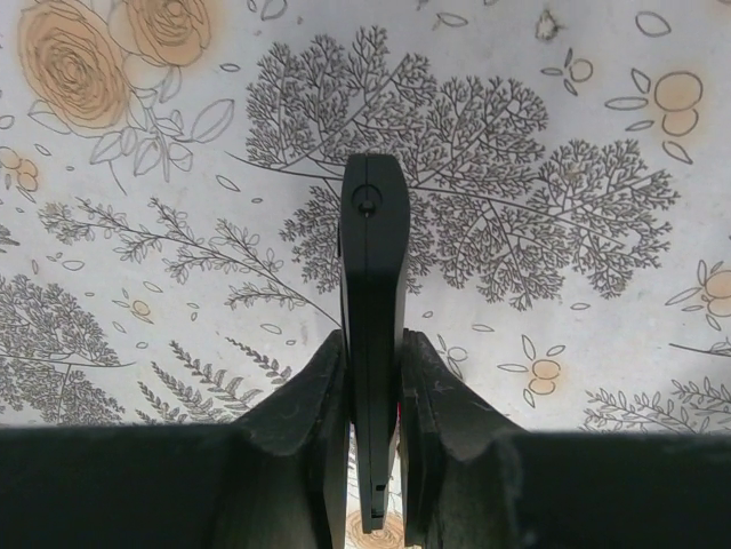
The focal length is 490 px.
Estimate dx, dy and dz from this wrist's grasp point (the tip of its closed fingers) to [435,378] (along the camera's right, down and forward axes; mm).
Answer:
(9, 1, -48)

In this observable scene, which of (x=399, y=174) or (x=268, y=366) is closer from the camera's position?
(x=399, y=174)

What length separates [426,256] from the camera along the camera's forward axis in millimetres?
162

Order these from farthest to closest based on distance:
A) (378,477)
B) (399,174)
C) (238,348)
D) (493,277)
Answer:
(238,348) → (493,277) → (378,477) → (399,174)

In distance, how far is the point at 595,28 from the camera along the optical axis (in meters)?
0.12

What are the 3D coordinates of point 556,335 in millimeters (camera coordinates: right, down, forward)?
(65, 21, 163)

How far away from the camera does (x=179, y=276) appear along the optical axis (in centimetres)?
19.5

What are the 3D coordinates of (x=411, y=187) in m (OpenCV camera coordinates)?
(0.014, -0.027, 0.151)

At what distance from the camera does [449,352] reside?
0.586 ft

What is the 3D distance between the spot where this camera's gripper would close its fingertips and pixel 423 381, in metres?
0.05

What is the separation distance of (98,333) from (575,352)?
0.658 feet

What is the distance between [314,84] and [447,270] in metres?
0.07

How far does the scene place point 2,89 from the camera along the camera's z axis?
0.570ft

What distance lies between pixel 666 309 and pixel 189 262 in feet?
0.55

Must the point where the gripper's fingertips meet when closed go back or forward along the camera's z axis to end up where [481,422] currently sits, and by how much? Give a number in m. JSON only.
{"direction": "back", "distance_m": 0.072}

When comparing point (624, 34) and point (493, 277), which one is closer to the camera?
point (624, 34)

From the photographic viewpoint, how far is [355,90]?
14.2 centimetres

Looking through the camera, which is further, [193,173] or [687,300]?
[193,173]

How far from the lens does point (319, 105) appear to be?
0.481ft

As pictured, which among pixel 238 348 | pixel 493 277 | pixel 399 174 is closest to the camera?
pixel 399 174

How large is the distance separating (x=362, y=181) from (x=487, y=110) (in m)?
0.06

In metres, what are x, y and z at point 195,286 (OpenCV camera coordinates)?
(-0.066, 0.005, 0.195)

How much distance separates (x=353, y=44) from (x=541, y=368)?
0.403 ft

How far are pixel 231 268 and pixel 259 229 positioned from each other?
0.02m

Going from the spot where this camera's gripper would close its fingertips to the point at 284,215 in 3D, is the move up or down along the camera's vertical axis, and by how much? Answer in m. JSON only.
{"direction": "up", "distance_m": 0.040}

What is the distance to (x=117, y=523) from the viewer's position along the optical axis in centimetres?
3.0

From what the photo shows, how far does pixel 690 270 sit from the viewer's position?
141mm
